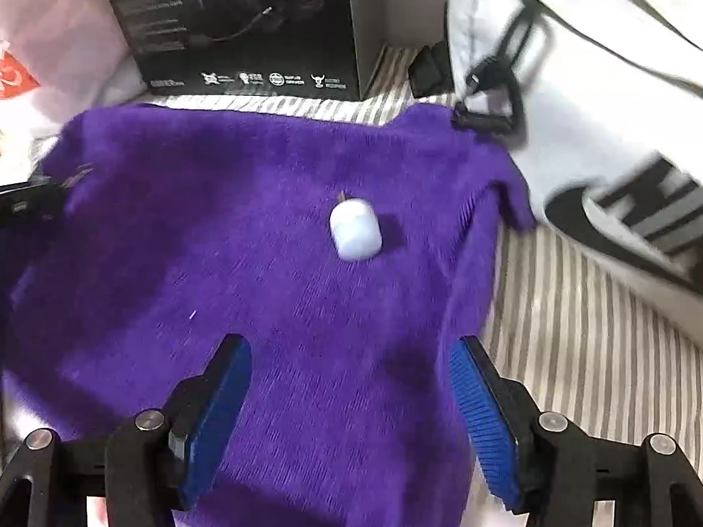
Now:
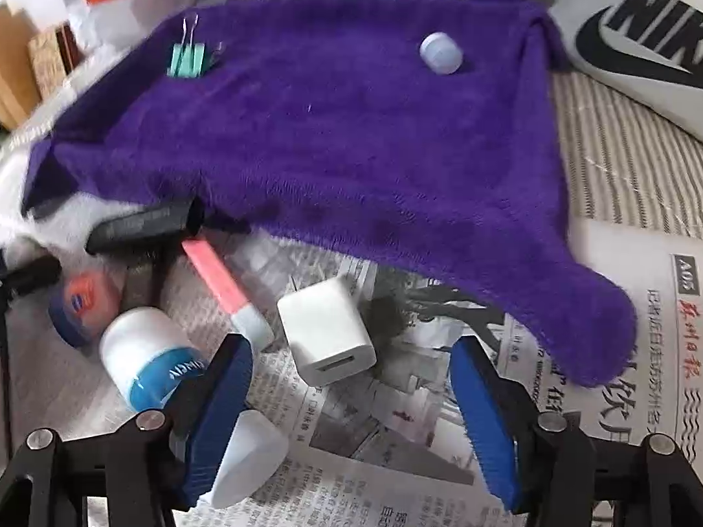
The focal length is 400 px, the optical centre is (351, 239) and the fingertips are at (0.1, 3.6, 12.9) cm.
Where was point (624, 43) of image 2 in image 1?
[615, 229]
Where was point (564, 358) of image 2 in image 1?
out of view
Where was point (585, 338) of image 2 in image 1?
out of view
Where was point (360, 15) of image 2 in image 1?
[265, 145]
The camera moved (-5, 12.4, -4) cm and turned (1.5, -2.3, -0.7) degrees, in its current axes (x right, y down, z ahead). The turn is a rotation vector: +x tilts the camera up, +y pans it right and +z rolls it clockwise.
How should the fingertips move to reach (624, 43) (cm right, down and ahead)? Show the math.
Match in image 1: (615, 229)
Lens distortion: too large to triangulate
Depth by eye ≈ 18.7 cm
Right of the camera ≈ 17.4 cm
Down from the camera ≈ -12.5 cm
Offset = (right, down, depth) − fingertips = (17.4, -12.5, 18.7) − (0.1, 3.6, 12.9) = (17.3, -16.1, 5.8) cm
Between the fingers? no
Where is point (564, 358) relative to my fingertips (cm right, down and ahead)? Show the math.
Match in image 1: out of view, so can't triangulate
Depth by eye ≈ 12.7 cm
Right of the camera ≈ 7.8 cm
Down from the camera ≈ 4.4 cm
Offset = (right, down, depth) − fingertips = (7.8, 4.4, 12.7) − (0.1, 3.6, 12.9) = (7.7, 0.8, -0.2) cm
Between the fingers? no
